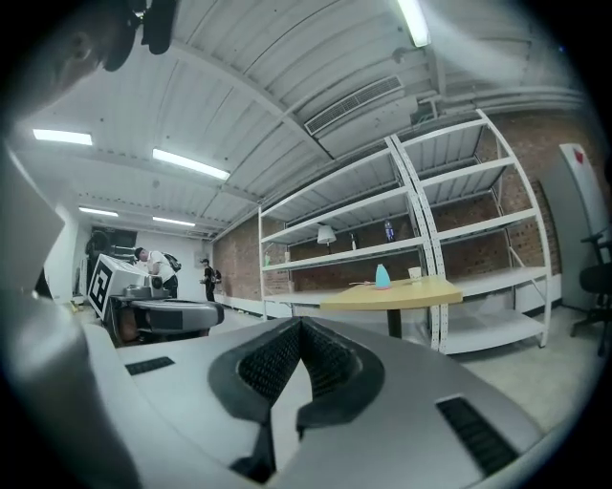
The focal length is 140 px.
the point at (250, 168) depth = 2.40 m
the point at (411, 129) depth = 1.30 m
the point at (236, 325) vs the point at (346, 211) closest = The point at (346, 211)
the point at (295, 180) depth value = 2.47 m
